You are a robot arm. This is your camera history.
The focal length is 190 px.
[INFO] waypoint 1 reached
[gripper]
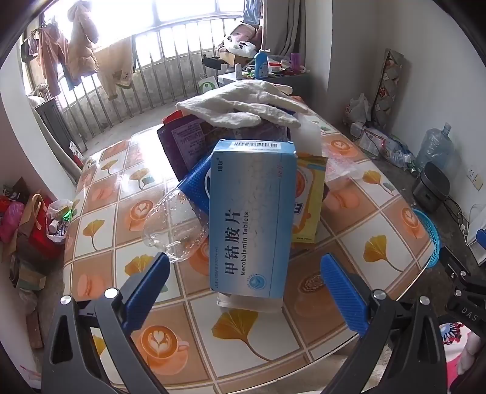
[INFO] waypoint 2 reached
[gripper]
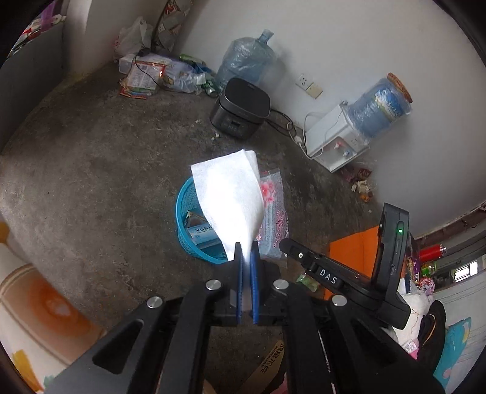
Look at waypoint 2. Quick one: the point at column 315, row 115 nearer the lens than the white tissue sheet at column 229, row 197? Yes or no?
No.
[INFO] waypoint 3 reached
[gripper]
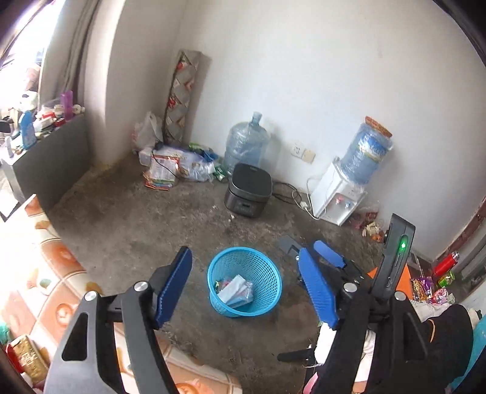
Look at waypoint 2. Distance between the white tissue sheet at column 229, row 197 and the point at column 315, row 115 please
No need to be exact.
Approx. 1267 mm.
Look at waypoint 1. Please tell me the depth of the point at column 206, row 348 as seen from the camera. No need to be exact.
Approx. 146 mm.
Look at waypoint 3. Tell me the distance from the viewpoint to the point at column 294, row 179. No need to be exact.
Approx. 1426 mm.
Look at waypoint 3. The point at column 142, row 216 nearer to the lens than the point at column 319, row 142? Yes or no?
Yes.
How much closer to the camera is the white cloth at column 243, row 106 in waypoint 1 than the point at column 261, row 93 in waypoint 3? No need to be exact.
893 mm.
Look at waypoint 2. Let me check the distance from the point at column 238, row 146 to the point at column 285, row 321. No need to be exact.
Approx. 854 mm.
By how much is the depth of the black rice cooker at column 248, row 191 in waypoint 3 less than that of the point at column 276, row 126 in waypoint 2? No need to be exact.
157 mm.
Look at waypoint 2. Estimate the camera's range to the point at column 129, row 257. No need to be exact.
Approx. 470 mm.
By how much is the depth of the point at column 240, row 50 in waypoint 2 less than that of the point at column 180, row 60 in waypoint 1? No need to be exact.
911 mm.
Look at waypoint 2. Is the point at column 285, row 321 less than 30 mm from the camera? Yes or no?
No.
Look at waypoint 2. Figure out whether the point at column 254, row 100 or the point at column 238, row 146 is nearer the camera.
The point at column 254, row 100.
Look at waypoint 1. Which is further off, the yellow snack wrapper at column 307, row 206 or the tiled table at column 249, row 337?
The yellow snack wrapper.
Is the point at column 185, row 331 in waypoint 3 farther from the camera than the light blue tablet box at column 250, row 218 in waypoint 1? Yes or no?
Yes.
